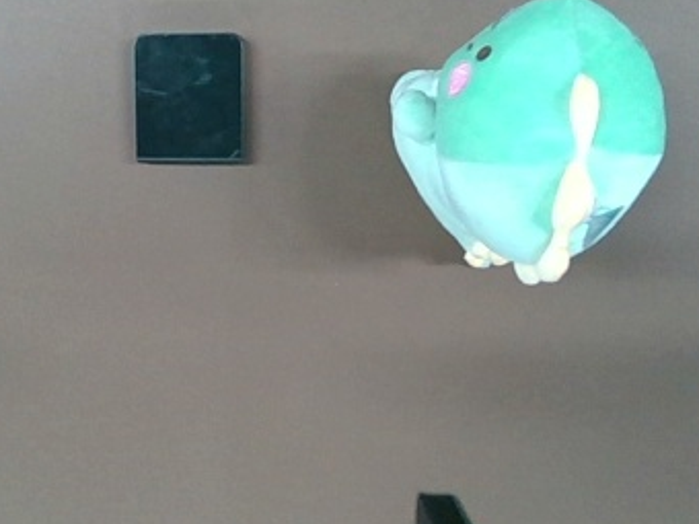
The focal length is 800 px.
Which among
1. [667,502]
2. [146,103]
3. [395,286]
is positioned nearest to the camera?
[146,103]

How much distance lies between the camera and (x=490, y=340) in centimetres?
56.0

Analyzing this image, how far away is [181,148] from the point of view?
0.513 meters

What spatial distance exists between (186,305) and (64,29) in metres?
0.204

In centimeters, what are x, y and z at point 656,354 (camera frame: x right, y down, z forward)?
(20.4, 6.1, 56.7)

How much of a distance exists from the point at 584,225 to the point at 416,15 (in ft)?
0.701

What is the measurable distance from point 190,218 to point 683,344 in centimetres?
34.1

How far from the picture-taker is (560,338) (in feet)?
1.846

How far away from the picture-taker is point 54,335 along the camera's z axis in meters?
0.545

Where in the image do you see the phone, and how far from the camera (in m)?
[192,99], 0.507 m

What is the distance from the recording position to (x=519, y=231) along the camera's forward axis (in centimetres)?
38.1

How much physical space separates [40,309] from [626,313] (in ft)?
1.314

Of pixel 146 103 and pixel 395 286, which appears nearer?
pixel 146 103

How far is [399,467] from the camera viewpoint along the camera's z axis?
57.5cm

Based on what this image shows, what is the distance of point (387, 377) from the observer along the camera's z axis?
562 millimetres

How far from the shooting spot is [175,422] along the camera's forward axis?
1.840ft

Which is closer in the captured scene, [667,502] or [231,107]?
[231,107]

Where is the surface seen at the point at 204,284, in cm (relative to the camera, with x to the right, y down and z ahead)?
(-10.0, 1.6, 54.3)
